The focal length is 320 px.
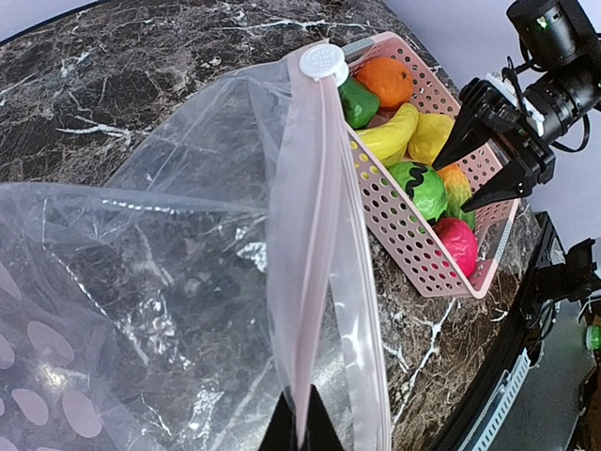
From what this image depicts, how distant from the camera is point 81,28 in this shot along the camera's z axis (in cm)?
27.9

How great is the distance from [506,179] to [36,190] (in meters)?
0.42

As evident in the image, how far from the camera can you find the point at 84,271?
0.24 metres

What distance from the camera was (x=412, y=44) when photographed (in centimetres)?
53.3

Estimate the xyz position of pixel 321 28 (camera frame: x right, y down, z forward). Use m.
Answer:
(0.045, -0.306, 0.432)

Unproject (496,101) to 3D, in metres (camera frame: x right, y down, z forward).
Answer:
(0.145, -0.089, 0.186)

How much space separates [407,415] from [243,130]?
36.8cm

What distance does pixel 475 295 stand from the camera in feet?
0.94

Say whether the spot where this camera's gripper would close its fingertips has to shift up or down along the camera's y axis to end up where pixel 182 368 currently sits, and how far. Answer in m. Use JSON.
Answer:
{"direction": "down", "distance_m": 0.067}

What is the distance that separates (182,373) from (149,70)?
30.8 cm

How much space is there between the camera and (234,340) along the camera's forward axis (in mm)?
269

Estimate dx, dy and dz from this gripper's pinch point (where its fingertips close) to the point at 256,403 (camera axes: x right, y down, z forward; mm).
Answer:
(-34, 104, 166)

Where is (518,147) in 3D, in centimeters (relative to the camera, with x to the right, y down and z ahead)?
(20.0, -7.0, 23.0)

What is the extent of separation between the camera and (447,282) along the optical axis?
310mm

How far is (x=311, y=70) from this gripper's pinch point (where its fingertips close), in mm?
108

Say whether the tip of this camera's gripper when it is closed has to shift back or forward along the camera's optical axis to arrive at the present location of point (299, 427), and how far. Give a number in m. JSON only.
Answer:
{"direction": "back", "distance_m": 0.024}

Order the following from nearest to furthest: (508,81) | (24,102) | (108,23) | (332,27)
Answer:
1. (508,81)
2. (24,102)
3. (108,23)
4. (332,27)

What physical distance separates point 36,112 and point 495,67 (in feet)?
2.48

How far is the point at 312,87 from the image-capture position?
0.10 meters

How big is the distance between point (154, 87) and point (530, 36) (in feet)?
1.22

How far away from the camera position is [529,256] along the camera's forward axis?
0.50 metres

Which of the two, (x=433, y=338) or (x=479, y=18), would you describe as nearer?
(x=433, y=338)

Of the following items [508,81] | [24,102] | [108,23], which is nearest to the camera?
[508,81]

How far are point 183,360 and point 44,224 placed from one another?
6.83 inches

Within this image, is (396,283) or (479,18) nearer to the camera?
(396,283)

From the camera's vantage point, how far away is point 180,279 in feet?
0.88

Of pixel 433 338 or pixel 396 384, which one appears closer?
pixel 396 384
